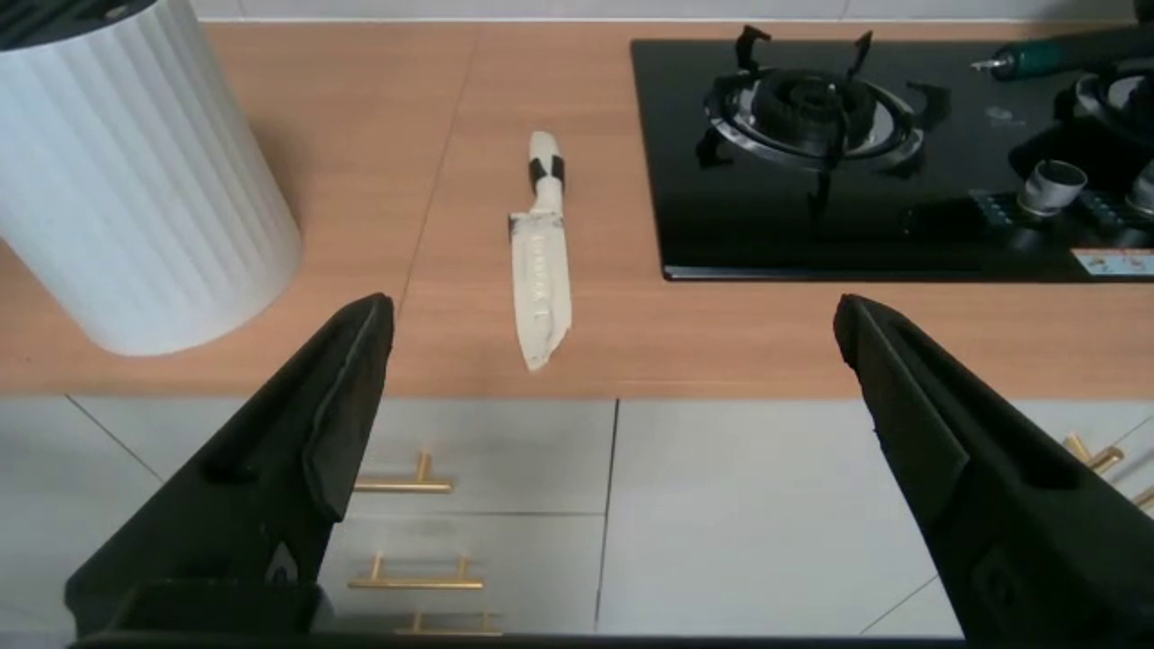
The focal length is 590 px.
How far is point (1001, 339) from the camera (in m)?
0.414
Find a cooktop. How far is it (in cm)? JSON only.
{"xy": [848, 154], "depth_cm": 55.6}
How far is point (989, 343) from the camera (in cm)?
41.4
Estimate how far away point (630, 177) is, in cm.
53.0
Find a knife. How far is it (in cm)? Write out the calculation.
Pixel: (543, 300)
Edges: (512, 252), (564, 249)
Apparent size = √((564 - 512)² + (252 - 249)²) = 52 px
True size ≈ 4.0 cm
Distance from the camera = focal length × true size / apparent size = 590 × 4.0 / 52 = 45.4 cm
